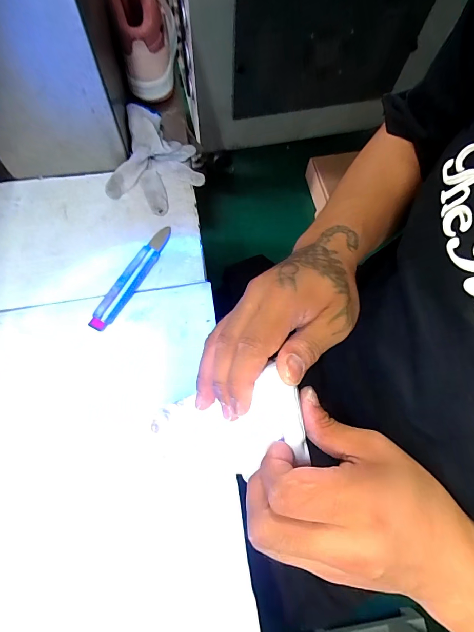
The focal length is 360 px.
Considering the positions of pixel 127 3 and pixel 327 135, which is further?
pixel 327 135

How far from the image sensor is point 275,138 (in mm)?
1358

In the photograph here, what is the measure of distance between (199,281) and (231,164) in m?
1.052

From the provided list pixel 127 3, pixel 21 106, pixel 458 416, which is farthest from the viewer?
pixel 127 3

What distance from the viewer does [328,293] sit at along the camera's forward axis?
9.89 inches

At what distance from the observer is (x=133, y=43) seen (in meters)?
0.485

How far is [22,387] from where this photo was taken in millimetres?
429

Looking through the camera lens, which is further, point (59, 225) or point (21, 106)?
point (59, 225)

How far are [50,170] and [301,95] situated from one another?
3.534 feet

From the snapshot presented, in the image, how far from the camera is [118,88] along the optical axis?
52.5 centimetres

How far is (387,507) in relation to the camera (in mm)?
187

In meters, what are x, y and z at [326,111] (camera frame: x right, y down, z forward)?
(0.320, -0.735, 1.282)

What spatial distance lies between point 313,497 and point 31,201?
52.3 centimetres

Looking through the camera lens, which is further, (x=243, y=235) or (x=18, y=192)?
(x=243, y=235)

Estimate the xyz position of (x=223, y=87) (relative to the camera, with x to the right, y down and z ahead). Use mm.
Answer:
(-41, -713, 1112)

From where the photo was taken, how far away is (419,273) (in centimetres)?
28.1

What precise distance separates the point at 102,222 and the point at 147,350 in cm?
19.9

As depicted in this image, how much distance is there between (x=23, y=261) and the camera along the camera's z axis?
47.3 centimetres

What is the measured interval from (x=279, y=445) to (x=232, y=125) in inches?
48.93

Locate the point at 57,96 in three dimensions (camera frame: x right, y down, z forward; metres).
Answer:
(-0.207, -0.254, 0.412)

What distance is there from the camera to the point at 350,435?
23.9 cm

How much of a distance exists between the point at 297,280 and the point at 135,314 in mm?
267

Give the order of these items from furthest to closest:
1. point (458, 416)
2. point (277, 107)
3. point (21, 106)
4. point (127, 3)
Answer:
point (277, 107) > point (127, 3) > point (21, 106) > point (458, 416)
